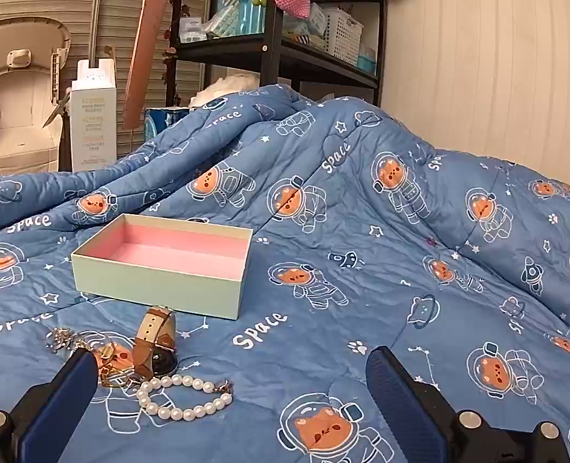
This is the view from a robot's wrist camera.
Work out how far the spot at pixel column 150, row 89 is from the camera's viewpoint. About 154.2 centimeters.
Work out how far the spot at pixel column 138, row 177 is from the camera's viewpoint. About 52.8 centimeters.
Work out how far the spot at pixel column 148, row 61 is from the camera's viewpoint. About 90.2 centimeters.
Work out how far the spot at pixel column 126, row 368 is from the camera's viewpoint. About 25.0 centimeters.
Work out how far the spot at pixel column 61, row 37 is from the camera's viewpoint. About 106.9 centimeters.
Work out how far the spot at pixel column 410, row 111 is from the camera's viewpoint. About 137.3 centimeters.
